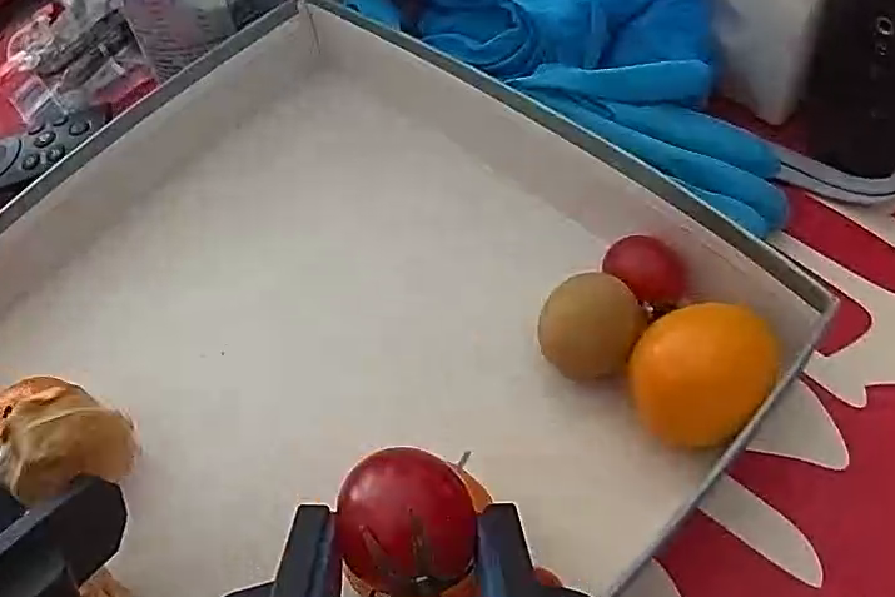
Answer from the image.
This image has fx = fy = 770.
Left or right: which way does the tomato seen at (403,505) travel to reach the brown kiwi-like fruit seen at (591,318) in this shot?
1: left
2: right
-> 2
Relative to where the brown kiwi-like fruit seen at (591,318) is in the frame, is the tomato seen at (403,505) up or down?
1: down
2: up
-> 1
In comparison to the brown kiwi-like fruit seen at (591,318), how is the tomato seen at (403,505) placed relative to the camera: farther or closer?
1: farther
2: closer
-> 2
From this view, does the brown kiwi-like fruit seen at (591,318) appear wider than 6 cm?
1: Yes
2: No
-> 2
